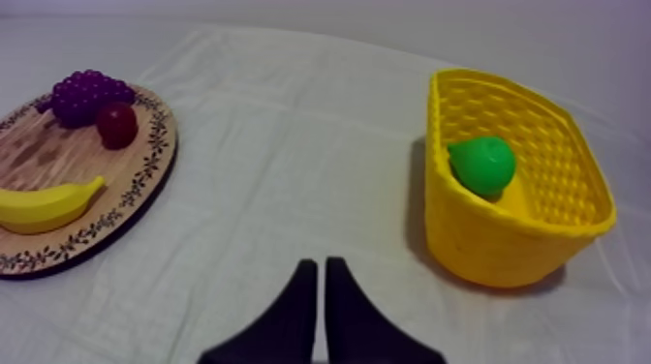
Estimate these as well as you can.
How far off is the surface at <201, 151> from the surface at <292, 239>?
That's roughly 145 millimeters.
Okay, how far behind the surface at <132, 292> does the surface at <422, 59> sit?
Around 347 millimeters deeper.
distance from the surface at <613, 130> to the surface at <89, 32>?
Around 1007 millimeters.
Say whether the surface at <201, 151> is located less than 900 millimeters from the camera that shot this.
Yes.
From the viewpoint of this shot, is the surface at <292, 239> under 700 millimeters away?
Yes.
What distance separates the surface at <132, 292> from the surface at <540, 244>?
Around 311 millimeters, point to point.
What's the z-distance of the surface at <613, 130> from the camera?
It's roughly 561 millimeters from the lens.
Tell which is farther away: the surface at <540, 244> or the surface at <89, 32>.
The surface at <89, 32>, by depth.
